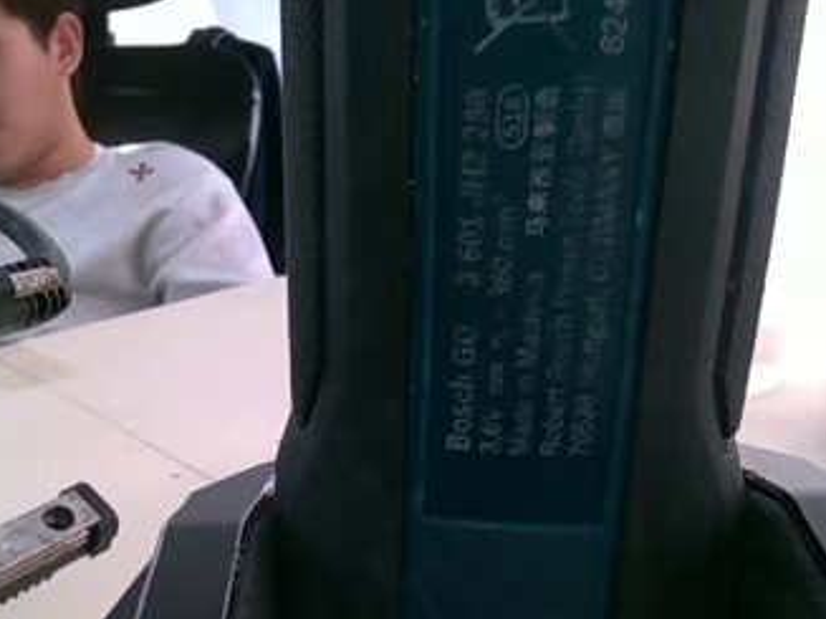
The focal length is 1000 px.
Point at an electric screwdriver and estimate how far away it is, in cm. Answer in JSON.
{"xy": [541, 49], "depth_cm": 6.1}
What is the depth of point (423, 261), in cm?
6.5
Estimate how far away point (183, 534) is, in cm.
7.8
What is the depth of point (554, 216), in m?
0.06
